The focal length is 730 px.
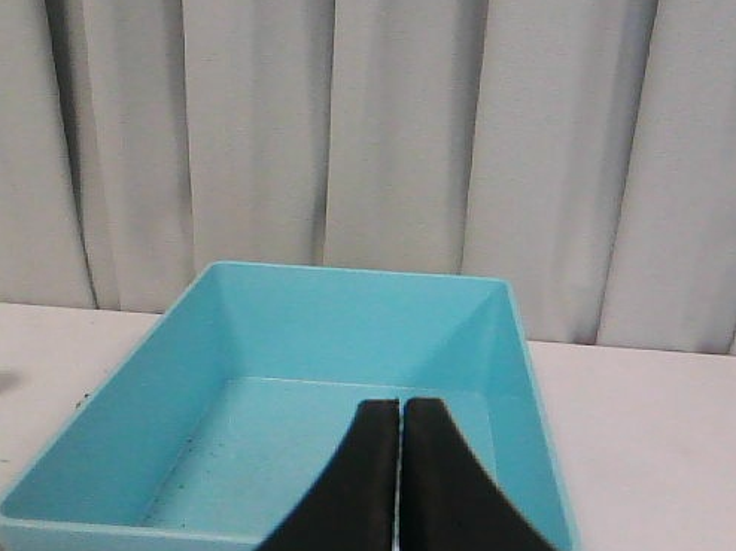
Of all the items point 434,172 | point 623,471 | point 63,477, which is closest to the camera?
point 63,477

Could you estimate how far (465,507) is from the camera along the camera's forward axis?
0.266ft

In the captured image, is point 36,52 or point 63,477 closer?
point 63,477

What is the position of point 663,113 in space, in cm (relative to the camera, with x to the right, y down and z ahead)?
(23.6, -12.9, 57.2)

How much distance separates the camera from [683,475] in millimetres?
502

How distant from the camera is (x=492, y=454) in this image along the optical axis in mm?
510

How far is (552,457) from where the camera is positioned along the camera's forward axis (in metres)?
0.349

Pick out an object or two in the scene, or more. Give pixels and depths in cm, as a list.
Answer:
- box (106,426): 39.3 cm

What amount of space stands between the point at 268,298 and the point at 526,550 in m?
0.510

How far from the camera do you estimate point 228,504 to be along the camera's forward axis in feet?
1.494

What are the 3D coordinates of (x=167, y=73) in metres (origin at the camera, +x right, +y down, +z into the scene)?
(-0.168, -0.170, 0.627)

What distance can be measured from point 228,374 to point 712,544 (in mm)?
367

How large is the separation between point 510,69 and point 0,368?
18.73 inches

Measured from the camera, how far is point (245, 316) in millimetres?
582

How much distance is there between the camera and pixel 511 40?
56.2 centimetres

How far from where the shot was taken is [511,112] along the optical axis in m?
0.584

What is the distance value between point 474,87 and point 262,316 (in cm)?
25.3

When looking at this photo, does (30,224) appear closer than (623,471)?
No
